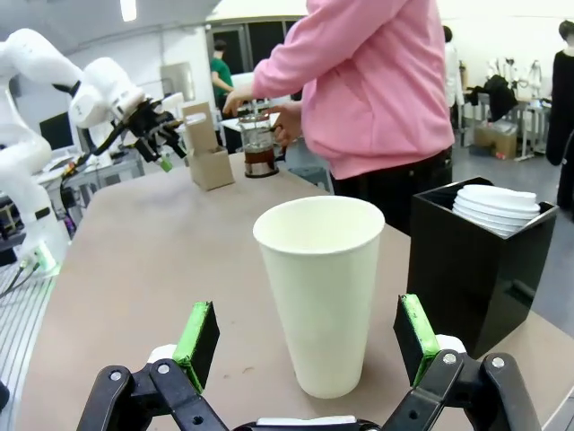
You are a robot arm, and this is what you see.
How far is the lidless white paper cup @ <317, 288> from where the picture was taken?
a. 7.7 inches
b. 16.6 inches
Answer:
a. 7.7 inches
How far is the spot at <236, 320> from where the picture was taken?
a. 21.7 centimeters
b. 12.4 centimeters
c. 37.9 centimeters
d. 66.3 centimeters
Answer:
c. 37.9 centimeters
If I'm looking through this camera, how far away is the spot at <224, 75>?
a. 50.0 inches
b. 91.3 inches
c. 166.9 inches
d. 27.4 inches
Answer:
c. 166.9 inches
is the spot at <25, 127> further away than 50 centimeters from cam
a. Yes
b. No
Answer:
a. Yes
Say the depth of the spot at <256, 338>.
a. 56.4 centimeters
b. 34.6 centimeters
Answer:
b. 34.6 centimeters
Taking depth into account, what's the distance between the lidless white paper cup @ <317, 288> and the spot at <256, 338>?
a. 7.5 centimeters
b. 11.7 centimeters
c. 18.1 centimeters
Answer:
c. 18.1 centimeters
